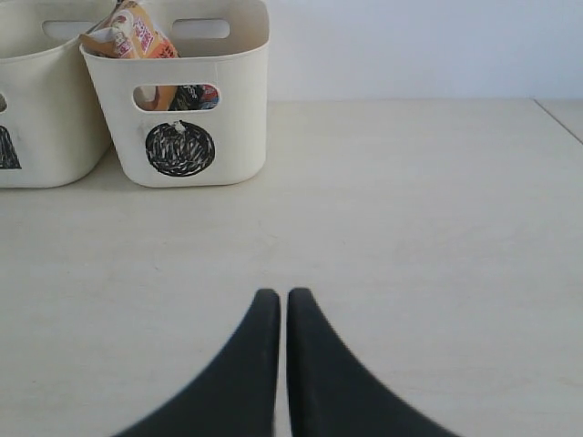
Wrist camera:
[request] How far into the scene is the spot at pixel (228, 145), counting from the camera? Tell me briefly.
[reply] Maybe 45.2 centimetres.
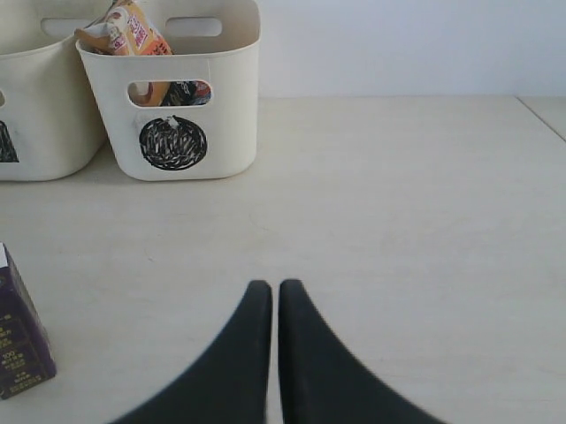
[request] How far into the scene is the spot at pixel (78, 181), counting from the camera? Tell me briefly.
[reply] Maybe 48.7 centimetres.
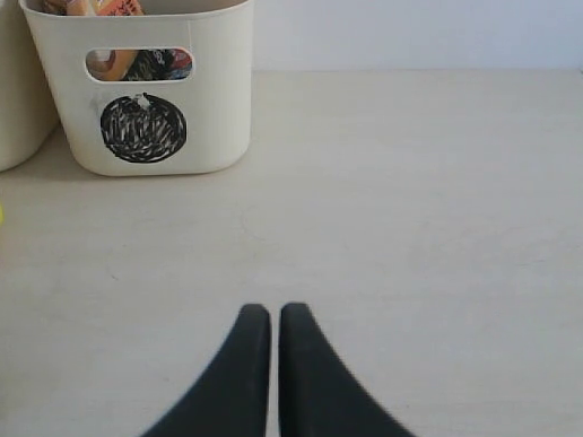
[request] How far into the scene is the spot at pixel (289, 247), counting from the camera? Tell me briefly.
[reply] Maybe 41.0 centimetres.
